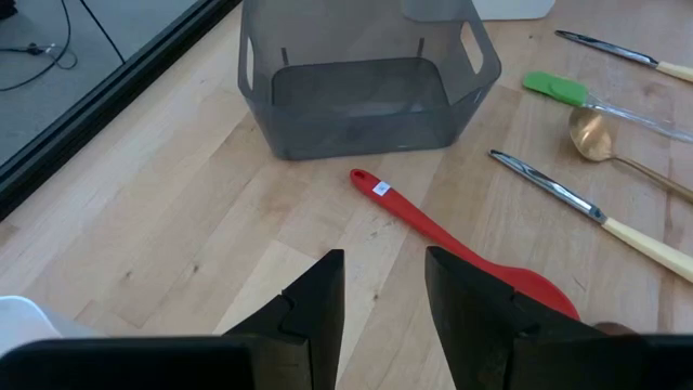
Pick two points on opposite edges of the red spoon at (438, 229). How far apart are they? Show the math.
Actual size ~ 19.1 cm
Edge pixels: (351, 177), (577, 312)
Size in the image = sqrt((577 - 351)**2 + (312 - 177)**2) = 263 px
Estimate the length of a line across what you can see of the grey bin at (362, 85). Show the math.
Actual size ~ 19.1 cm
Edge pixels: (238, 80), (494, 80)
Size in the image = 494 - 238 = 256 px
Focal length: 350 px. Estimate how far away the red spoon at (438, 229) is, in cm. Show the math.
Depth = focal length * actual size / size in the image = 350 * 19.1 / 263 = 25.4 cm
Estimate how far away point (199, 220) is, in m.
0.286
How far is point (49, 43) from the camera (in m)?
1.638
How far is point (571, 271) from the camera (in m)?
0.266
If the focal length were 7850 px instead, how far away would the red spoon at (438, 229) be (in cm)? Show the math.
Depth = focal length * actual size / size in the image = 7850 * 19.1 / 263 = 570.1 cm
